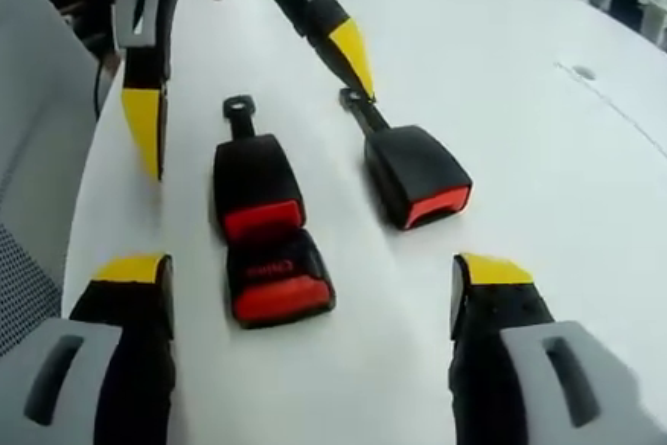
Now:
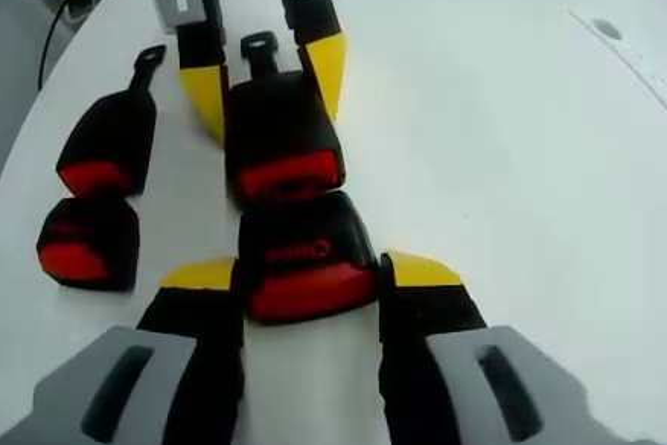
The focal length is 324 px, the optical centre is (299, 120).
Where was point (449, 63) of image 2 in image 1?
[483, 107]
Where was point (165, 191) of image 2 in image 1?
[319, 217]
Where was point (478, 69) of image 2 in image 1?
[502, 110]
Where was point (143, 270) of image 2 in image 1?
[331, 284]
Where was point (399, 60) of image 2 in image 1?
[450, 106]
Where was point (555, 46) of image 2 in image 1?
[544, 88]
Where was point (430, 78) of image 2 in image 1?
[475, 119]
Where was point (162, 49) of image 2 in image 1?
[245, 96]
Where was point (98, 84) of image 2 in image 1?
[177, 127]
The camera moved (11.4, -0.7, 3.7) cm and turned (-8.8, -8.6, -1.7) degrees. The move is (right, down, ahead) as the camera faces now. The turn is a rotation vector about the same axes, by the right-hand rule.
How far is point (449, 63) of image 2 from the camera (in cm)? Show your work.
Same point in image 1: (483, 107)
Lens distortion: too large to triangulate
Estimated depth ≈ 20.8 cm
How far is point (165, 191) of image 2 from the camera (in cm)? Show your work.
Same point in image 1: (319, 217)
Lens distortion: too large to triangulate
Estimated depth ≈ 16.3 cm
